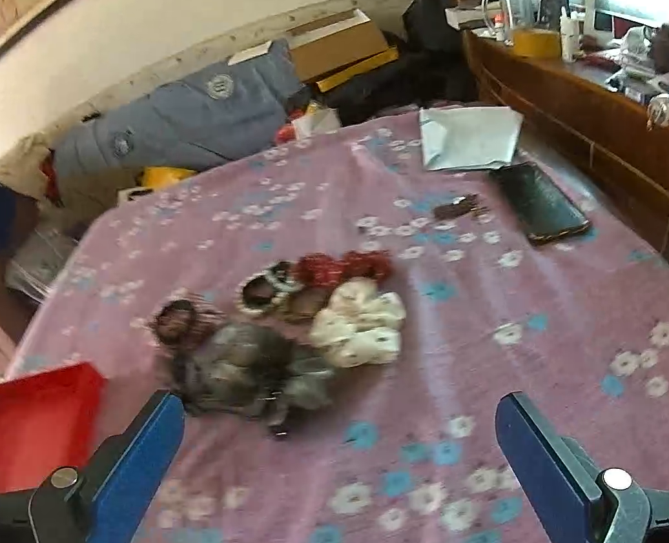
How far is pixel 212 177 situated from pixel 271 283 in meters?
0.417

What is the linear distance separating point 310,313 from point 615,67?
2.251 feet

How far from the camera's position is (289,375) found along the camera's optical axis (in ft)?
0.960

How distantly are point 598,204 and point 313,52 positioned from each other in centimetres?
113.4

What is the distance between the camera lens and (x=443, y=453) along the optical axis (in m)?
0.254

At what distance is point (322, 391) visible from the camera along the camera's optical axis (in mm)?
277

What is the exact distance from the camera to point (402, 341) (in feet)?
1.117

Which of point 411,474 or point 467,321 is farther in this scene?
point 467,321

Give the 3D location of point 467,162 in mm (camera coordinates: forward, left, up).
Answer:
(526, -187, 156)

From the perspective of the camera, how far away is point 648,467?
0.189 m

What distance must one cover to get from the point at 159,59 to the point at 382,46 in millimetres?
1172

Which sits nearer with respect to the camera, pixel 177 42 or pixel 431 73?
pixel 431 73

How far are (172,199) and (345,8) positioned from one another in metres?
1.388

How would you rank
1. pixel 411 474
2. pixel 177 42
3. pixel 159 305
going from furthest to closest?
pixel 177 42 → pixel 159 305 → pixel 411 474

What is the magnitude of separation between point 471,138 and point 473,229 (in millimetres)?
223

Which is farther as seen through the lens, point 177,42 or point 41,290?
point 177,42

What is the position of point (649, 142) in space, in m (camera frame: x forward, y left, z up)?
(0.408, -0.445, 0.187)

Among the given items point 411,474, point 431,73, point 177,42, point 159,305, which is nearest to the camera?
point 411,474

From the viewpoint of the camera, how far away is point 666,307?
0.887ft

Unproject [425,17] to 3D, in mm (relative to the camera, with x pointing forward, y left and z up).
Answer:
(1233, -333, 949)

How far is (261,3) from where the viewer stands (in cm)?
151.9

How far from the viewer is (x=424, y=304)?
36.7 cm

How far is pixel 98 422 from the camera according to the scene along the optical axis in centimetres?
35.2
